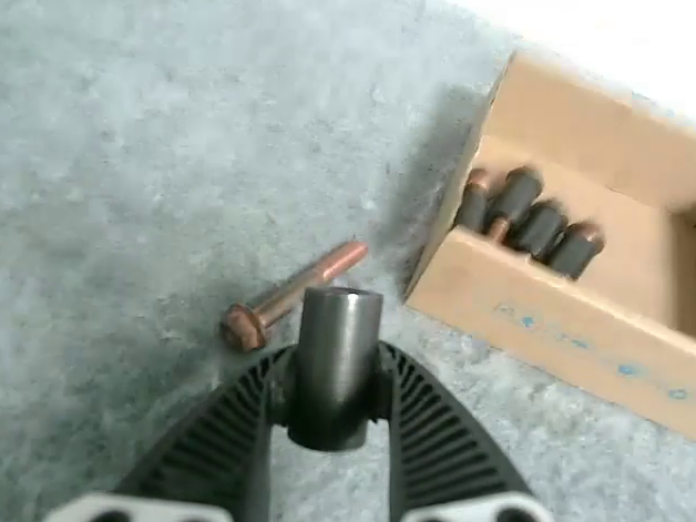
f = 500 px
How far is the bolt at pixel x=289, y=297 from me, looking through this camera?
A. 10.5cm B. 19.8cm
B.
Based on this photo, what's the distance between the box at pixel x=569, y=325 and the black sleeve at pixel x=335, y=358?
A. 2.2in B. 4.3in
B.
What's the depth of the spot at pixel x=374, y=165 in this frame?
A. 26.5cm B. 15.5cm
A.
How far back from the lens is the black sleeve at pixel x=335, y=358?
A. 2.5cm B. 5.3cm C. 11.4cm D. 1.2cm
C.
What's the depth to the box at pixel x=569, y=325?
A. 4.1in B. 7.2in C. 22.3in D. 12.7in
B.
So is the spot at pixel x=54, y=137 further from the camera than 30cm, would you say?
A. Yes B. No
B.
